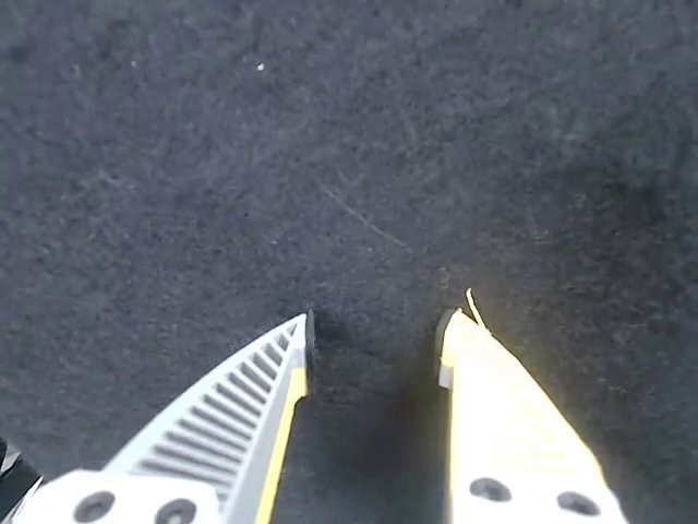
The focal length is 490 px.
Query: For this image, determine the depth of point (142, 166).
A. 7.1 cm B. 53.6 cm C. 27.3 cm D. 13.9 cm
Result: D
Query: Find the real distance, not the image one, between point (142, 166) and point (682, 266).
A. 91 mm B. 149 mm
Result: B
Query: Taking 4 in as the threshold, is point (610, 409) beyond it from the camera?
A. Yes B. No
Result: A
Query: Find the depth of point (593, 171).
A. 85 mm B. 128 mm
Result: B
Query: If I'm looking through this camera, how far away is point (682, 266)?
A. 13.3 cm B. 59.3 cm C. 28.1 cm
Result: A
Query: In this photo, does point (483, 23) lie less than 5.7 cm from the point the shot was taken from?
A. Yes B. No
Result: B
